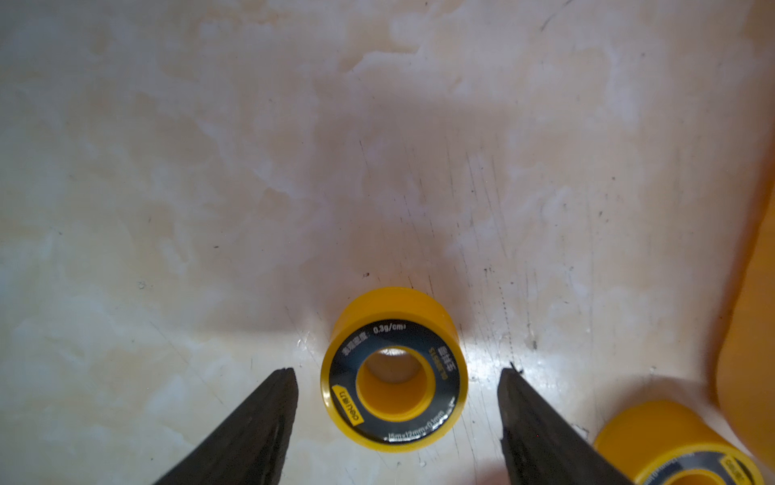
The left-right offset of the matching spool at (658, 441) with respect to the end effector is 101 mm to the right.
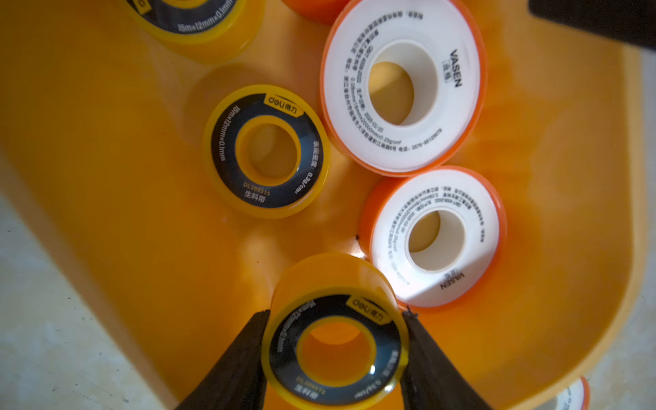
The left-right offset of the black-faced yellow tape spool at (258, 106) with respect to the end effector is 30 mm to the left.
